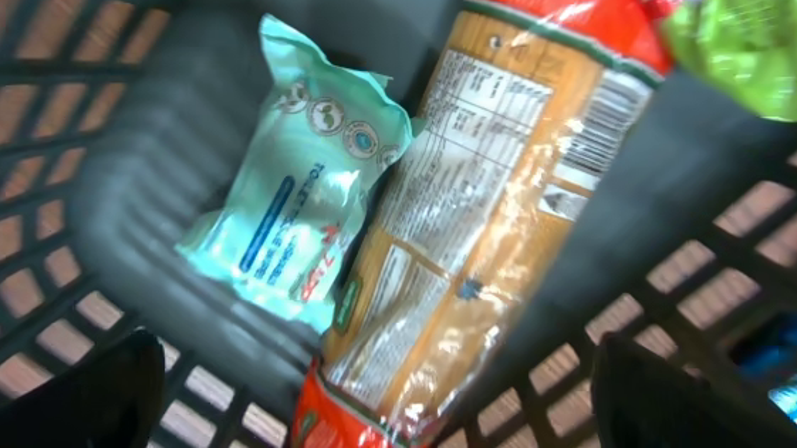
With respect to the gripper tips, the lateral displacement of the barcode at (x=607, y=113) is 8.9 cm to the right.
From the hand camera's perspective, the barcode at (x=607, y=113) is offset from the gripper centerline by 2.3 cm up.
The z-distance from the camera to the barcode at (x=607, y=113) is 17.2 cm.
